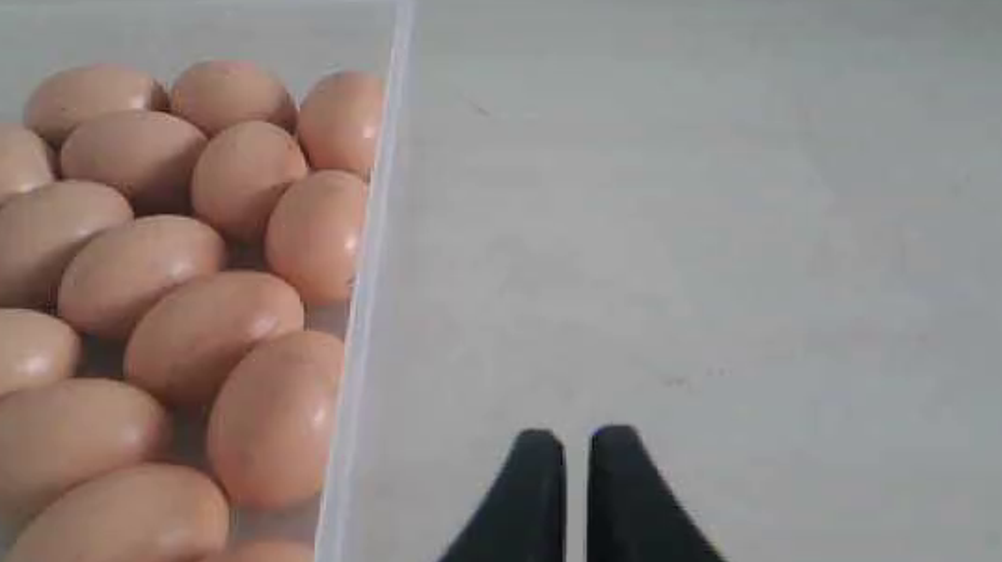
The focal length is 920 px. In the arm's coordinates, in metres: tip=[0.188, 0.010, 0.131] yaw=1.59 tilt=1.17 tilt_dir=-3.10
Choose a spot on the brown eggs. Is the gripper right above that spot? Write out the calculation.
Brown eggs: pixel (203, 334)
Spot straight below the gripper: below the picture
Gap right in the picture ≈ -0.121 m
Gap up in the picture ≈ 0.127 m
Picture right, in the arm's axes = (cos(yaw), sin(yaw)) = (cos(1.59), sin(1.59)) = (-0.019, 1.000)
Picture up, in the arm's axes = (-sin(yaw), cos(yaw)) = (-1.000, -0.019)
Move = gap right × picture right + gap up × picture up = -0.121 × (-0.019, 1.000) + 0.127 × (-1.000, -0.019) = (-0.125, -0.123) m
Goal = tip + move = (0.188, 0.010) + (-0.125, -0.123) = (0.063, -0.113) m
Length of the move = √((-0.125)² + (-0.123)²) = 0.175 m
Lined up (within 0.02 m)? 0.175 ≥ 0.02, so no
